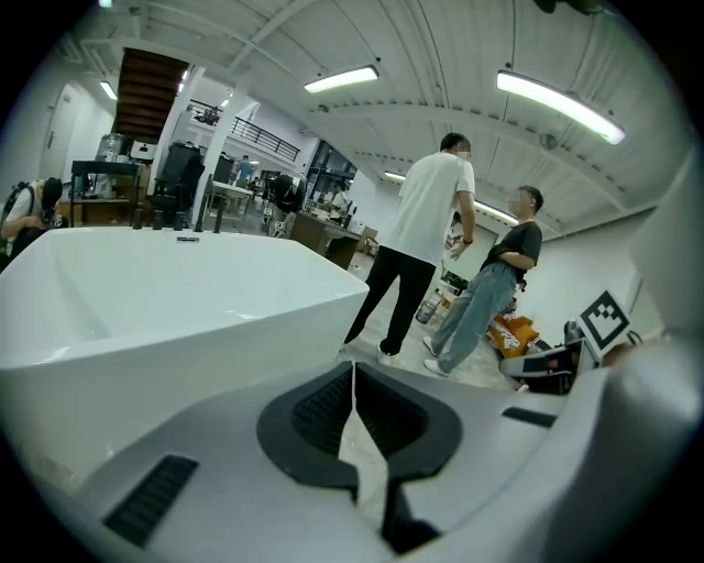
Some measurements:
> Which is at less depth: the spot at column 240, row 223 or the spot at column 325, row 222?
spot at column 325, row 222
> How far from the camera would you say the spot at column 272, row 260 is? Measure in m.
0.72
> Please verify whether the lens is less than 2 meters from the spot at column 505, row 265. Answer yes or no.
yes
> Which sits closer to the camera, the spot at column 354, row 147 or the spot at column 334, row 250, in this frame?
spot at column 334, row 250
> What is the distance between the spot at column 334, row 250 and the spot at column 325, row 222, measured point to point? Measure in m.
0.74
